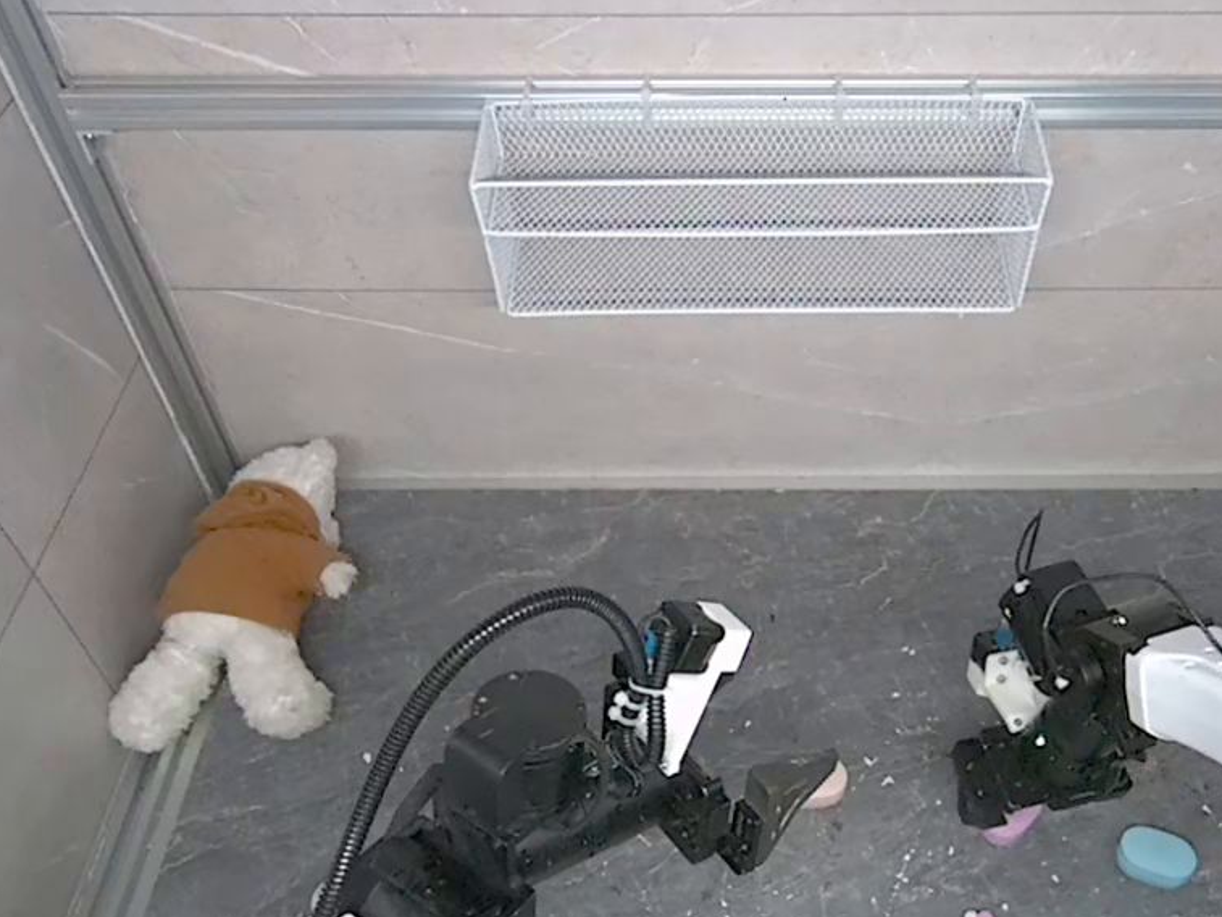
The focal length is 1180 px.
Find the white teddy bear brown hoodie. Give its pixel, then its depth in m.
(254, 562), 1.070 m
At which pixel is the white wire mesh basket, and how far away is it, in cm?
(970, 173), 94.1 cm
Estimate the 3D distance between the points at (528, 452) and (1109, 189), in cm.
61.8
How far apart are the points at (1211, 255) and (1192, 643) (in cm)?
52.8
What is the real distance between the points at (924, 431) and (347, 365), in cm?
58.1
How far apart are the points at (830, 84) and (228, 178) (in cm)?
51.7
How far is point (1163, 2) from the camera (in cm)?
89.1
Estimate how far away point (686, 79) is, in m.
0.929
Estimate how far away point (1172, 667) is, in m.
0.673
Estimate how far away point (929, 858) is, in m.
0.968
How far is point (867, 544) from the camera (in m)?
1.186
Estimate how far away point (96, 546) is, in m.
1.019
